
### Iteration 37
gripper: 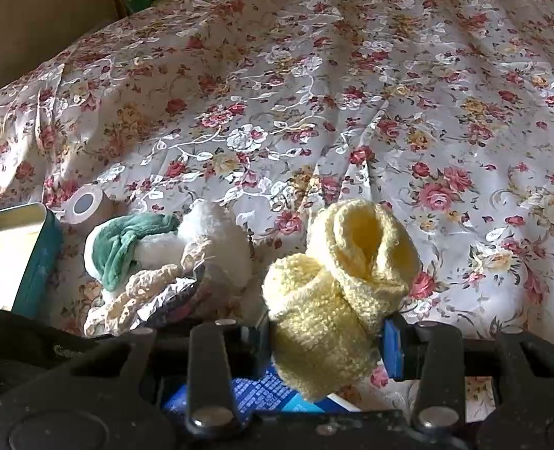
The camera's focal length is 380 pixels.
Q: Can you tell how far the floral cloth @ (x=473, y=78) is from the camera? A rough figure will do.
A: ~0.38 m
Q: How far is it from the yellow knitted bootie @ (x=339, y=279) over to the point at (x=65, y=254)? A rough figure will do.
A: ~0.33 m
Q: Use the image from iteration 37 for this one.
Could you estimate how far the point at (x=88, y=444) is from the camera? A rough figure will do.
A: ~0.05 m

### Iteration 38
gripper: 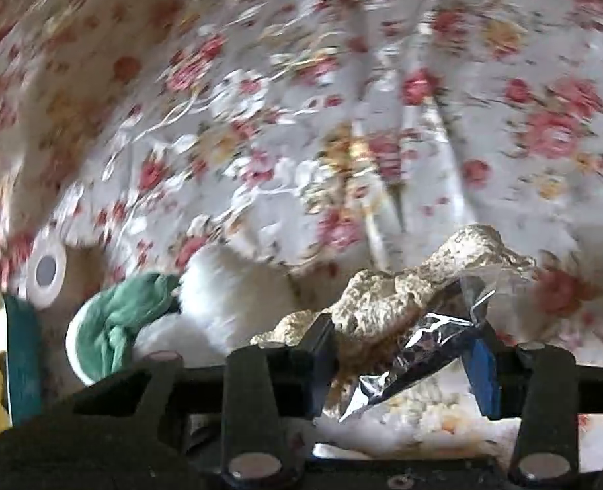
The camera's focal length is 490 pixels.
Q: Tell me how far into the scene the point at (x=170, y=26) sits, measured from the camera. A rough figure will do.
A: ~0.38 m
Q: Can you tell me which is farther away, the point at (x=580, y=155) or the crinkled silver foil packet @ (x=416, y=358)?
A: The point at (x=580, y=155)
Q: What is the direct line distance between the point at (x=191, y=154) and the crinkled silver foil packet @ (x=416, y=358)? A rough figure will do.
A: ~0.23 m
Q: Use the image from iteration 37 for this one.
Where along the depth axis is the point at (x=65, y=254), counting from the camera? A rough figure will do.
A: ~0.34 m
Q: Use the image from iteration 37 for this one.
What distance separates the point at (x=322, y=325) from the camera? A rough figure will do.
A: ~0.11 m
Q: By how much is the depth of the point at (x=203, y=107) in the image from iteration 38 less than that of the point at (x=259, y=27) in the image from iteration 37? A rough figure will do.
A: 0.21 m
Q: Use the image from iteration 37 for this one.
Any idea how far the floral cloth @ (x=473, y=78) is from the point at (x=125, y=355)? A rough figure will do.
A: ~0.44 m
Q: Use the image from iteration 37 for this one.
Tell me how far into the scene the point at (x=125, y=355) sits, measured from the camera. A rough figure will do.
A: ~0.08 m
